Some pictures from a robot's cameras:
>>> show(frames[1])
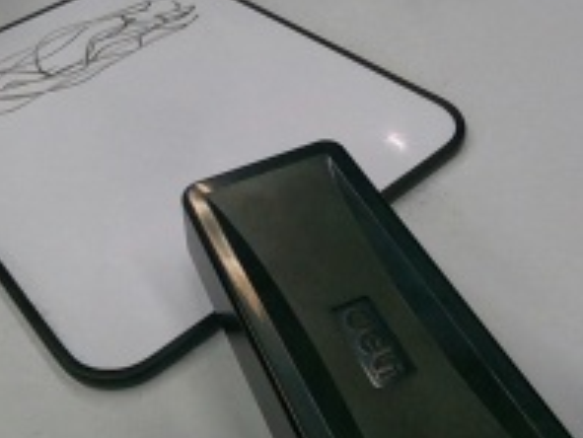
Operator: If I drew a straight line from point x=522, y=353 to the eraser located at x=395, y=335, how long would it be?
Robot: approximately 0.049 m
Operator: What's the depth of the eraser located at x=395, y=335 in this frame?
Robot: approximately 0.145 m
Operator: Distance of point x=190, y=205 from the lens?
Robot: approximately 0.169 m
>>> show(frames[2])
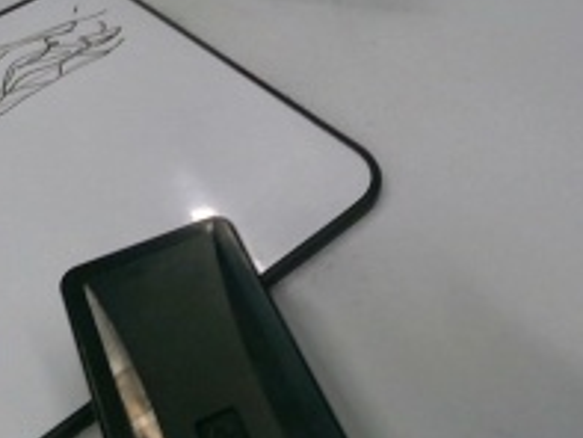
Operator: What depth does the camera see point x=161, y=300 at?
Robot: approximately 0.159 m
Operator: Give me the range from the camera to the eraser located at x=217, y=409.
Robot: approximately 0.142 m
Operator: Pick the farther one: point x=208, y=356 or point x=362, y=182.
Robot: point x=362, y=182
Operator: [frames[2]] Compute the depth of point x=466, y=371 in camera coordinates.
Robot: approximately 0.182 m
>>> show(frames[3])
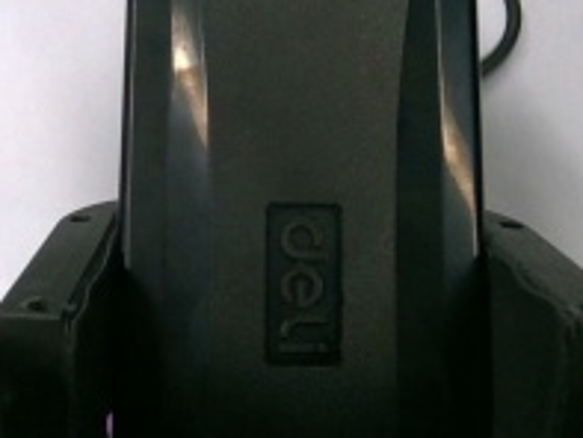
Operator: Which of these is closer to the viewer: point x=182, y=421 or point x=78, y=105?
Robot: point x=182, y=421
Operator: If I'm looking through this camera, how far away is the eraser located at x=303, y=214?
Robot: approximately 0.078 m
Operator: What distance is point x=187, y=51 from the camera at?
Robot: approximately 0.078 m
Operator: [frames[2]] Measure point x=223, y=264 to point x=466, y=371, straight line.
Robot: approximately 0.073 m
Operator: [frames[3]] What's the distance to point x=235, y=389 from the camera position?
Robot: approximately 0.077 m
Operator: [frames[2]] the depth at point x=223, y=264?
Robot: approximately 0.165 m
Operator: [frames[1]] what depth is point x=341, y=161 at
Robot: approximately 0.180 m
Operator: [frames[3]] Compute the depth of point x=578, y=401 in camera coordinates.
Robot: approximately 0.065 m
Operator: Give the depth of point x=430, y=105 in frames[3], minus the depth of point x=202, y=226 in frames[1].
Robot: -0.084 m
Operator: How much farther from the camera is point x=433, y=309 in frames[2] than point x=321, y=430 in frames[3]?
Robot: 0.116 m
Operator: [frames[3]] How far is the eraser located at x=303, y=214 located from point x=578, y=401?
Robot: approximately 0.034 m
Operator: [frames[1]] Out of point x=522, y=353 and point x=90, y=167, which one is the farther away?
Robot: point x=90, y=167
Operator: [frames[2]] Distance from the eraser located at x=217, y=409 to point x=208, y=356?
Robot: approximately 0.013 m
